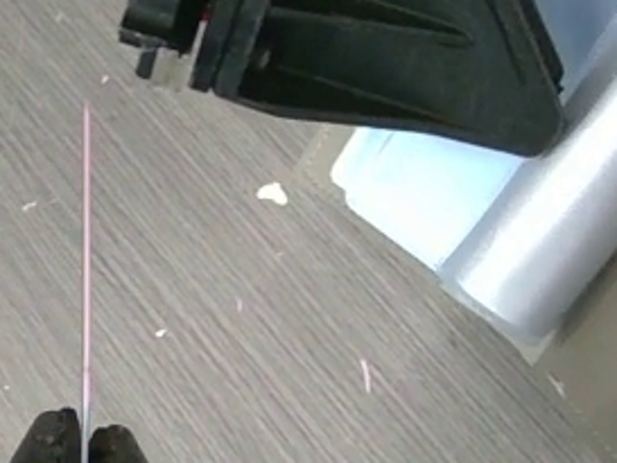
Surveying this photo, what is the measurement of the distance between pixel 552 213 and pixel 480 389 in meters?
0.063

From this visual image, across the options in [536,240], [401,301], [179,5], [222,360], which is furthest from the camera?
[222,360]

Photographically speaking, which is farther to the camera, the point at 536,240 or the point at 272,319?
the point at 272,319

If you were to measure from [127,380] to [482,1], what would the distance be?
18.5 centimetres

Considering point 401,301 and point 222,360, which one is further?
point 222,360

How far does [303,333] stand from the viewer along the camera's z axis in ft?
1.019

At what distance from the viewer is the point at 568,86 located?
0.257m

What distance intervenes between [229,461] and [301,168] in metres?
0.098

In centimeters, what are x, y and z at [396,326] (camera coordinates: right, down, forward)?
(2.5, 2.8, 29.7)

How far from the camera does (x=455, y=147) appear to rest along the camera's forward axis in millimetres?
268

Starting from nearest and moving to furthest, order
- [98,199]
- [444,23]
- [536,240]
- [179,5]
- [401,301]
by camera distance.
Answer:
[179,5], [444,23], [536,240], [401,301], [98,199]

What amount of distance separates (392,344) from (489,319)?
0.147 feet

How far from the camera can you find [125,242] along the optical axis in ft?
1.131

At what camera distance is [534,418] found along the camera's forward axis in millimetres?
278

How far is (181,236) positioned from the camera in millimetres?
334

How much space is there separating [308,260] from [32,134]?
128 mm

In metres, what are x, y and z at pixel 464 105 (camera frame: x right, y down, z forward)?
(0.033, -0.028, 0.234)

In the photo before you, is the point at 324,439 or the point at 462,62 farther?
the point at 324,439

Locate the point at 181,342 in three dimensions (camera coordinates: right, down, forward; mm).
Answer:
(-43, 38, 331)

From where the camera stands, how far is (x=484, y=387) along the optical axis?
284 mm

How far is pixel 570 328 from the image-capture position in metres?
0.256

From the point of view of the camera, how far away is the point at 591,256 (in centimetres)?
24.3

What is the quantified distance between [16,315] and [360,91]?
0.640ft
